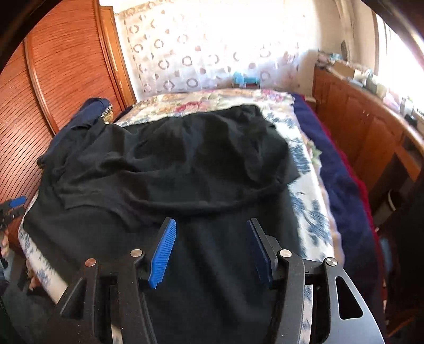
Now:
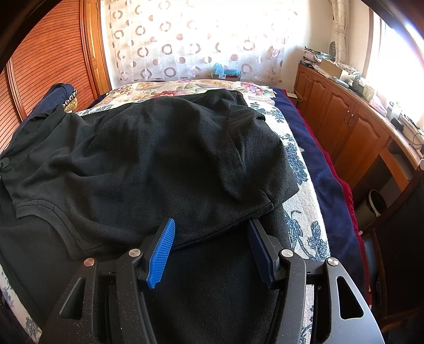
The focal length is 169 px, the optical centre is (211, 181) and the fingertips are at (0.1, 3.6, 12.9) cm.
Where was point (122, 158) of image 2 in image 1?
[171, 158]
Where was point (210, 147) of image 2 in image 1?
[237, 149]
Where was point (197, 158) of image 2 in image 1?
[228, 156]
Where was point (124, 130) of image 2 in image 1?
[171, 138]
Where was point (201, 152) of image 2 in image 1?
[231, 152]
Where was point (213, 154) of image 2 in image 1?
[239, 153]
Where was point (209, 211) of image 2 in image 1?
[238, 191]
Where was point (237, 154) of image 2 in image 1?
[255, 152]
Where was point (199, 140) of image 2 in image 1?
[229, 144]
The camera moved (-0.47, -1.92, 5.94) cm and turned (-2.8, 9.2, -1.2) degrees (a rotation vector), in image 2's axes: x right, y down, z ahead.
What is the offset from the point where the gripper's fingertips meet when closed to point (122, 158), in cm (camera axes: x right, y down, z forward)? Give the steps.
In image 1: (171, 158)
Lens distortion: too large to triangulate
Estimated depth: about 15.6 cm
Right of the camera: about -9.2 cm
Down from the camera: about -2.4 cm
Offset = (right, down, depth) - fingertips = (-9.2, -2.4, 15.6) - (0.1, 3.6, 12.9) = (-9.3, -6.0, 2.7) cm
Between the fingers? no
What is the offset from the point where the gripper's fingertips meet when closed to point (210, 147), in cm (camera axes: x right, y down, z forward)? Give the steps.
In image 1: (237, 149)
Lens distortion: small
Without the rotation = (237, 149) rotated by (2.8, -9.2, 1.2) degrees = (211, 141)
Disparity in y = 141 - 147 = -6 px, too small to triangulate
Estimated depth: about 14.3 cm
Right of the camera = (x - centre x) * depth / focal length = (210 - 211) * 14.3 / 169 = -0.1 cm
Down from the camera = (y - centre y) * depth / focal length = (147 - 181) * 14.3 / 169 = -2.9 cm
Offset = (right, down, depth) - fingertips = (-0.1, -2.9, 14.3) - (0.1, 3.6, 12.9) = (-0.2, -6.5, 1.4) cm
Between the fingers? no
